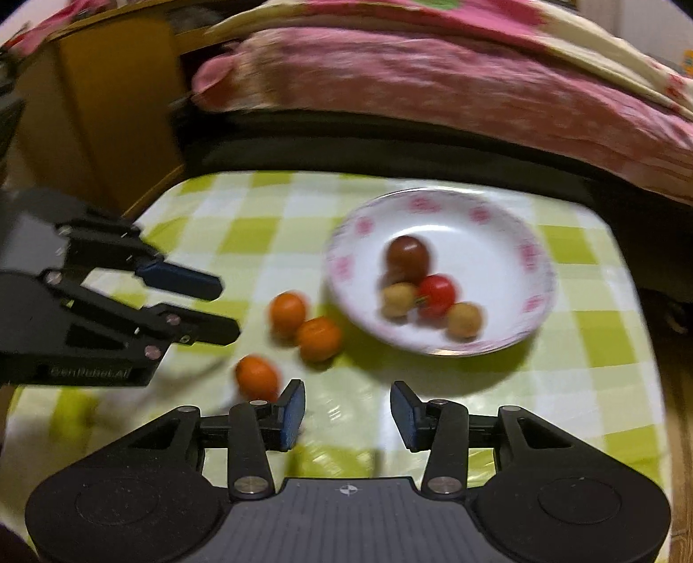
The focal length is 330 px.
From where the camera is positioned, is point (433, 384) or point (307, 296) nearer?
point (433, 384)

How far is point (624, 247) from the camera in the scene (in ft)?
1.090

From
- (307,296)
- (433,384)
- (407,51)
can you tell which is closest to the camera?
(433,384)

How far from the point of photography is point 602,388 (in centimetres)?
18.6

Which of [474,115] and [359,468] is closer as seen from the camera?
[359,468]

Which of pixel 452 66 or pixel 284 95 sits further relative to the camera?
pixel 284 95

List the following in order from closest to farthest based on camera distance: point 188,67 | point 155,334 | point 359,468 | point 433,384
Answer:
point 155,334 < point 359,468 < point 433,384 < point 188,67

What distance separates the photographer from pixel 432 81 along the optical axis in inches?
11.83

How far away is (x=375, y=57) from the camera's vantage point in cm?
30.7

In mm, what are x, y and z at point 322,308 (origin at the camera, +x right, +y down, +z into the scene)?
(-19, 22, 264)

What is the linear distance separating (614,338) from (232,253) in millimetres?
364

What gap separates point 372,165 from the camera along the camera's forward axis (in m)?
0.375

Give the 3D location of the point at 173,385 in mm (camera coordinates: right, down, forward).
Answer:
(-134, 78, 220)

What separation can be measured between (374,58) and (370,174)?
14.4 cm

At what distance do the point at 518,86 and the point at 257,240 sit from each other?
1.068 feet

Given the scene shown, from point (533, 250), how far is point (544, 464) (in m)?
0.241

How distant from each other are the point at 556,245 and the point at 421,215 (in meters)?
0.145

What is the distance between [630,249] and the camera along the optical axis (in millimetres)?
331

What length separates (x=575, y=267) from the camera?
267 mm

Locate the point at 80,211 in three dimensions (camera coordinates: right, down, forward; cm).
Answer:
(-16.0, -4.6, 14.8)

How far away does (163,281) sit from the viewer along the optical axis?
6.92 inches

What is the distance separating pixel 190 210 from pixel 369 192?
217mm

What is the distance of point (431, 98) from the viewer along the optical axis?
12.27 inches
